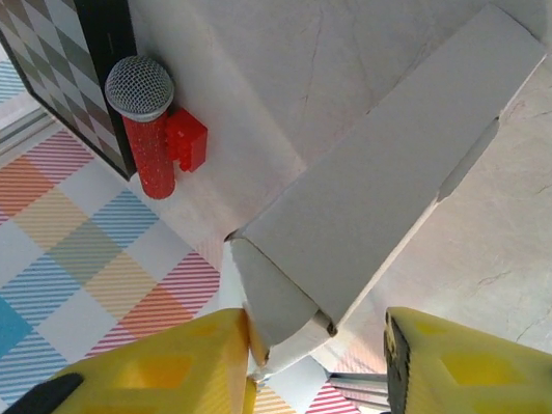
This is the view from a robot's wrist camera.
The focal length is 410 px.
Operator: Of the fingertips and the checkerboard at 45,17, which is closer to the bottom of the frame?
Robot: the fingertips
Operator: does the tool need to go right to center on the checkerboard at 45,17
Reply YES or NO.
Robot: NO
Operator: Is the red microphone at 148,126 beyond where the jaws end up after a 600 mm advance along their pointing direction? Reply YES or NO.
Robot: NO
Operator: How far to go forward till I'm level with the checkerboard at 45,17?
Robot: 269 mm
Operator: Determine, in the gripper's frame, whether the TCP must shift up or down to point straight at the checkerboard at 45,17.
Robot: up
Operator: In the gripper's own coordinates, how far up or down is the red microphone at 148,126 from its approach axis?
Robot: 45 mm down
